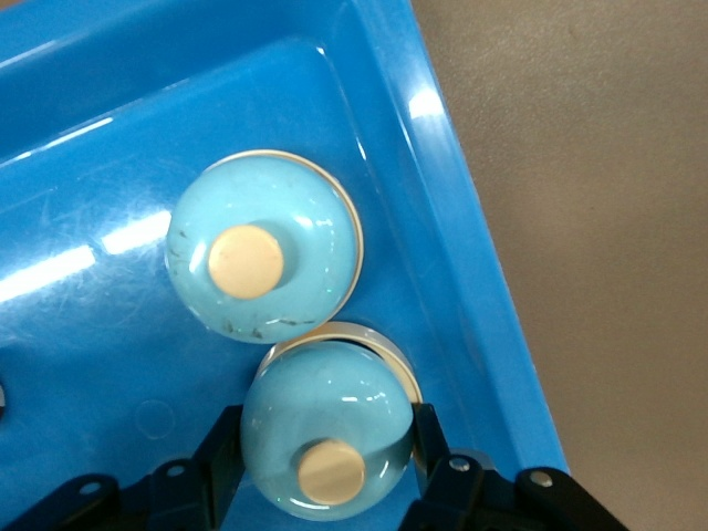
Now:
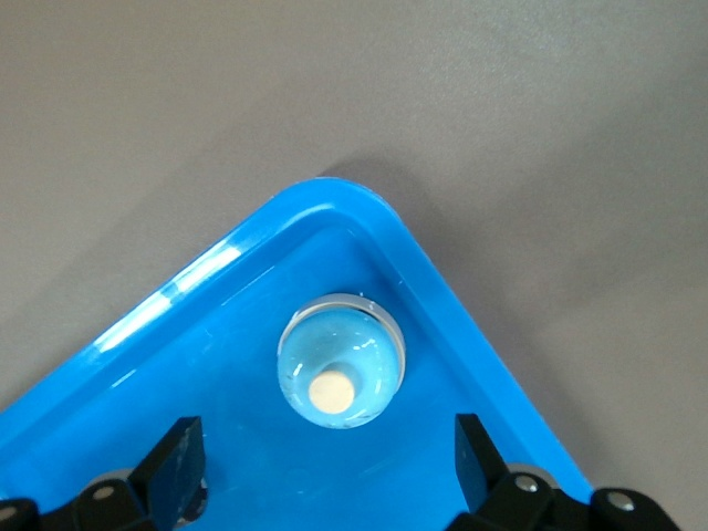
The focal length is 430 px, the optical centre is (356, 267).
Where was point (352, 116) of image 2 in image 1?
out of view
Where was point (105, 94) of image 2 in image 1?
out of view
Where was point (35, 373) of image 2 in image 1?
out of view
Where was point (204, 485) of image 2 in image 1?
[2, 410]
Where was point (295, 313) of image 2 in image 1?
[220, 164]
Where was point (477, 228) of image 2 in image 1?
[504, 109]
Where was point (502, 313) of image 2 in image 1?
[507, 239]
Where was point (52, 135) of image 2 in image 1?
out of view
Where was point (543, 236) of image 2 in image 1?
[585, 143]
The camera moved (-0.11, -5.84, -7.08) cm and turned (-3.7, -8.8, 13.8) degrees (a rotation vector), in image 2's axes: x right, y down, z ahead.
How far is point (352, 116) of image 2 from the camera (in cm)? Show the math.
Same point in image 1: out of view, so can't triangulate
Depth by eye ≈ 20.0 cm
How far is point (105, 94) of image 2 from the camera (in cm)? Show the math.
Same point in image 1: out of view, so can't triangulate
Depth by eye ≈ 20.9 cm
